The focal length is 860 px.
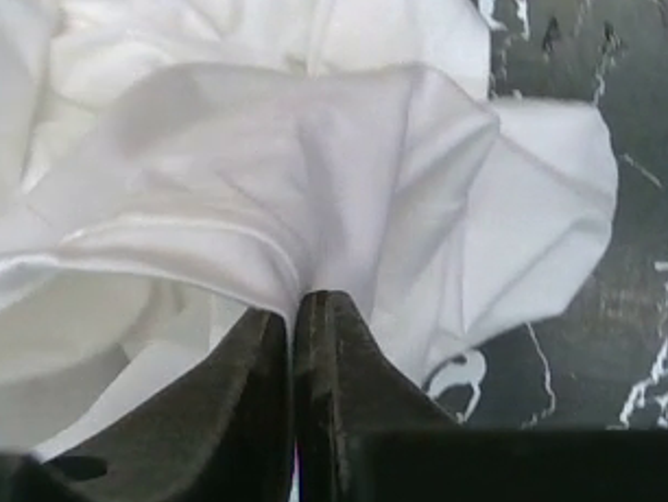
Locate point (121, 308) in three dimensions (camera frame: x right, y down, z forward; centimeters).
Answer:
(-5.3, 1.4, 21.5)

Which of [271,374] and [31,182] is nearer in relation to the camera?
[271,374]

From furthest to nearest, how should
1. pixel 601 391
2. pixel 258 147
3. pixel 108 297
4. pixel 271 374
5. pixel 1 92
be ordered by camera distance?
pixel 601 391 → pixel 1 92 → pixel 108 297 → pixel 258 147 → pixel 271 374

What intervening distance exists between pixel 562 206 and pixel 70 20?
18.0 centimetres

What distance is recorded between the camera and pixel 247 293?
156 mm

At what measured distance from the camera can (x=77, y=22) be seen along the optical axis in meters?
0.288

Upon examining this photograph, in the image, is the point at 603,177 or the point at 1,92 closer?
the point at 1,92

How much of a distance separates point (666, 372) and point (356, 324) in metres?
0.242

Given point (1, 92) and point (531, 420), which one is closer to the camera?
point (1, 92)

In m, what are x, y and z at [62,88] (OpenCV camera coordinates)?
(-0.093, -0.056, 0.292)

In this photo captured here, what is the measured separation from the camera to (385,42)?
30.6cm

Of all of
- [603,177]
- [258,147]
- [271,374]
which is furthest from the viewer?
[603,177]

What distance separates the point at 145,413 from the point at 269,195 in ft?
0.316

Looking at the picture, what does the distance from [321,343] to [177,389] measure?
0.89 inches

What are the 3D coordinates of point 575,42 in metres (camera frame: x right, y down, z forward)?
(0.088, -0.076, 0.308)

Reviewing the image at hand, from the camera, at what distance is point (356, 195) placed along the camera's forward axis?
20.4 centimetres

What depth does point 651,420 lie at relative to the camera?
333 millimetres

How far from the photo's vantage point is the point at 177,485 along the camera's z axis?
66 mm

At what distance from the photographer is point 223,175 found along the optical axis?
18.7cm

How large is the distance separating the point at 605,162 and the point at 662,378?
8.7 centimetres

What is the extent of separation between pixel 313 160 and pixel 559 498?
16.7 centimetres

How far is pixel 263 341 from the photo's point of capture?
11.8cm

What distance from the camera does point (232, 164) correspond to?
0.623 feet
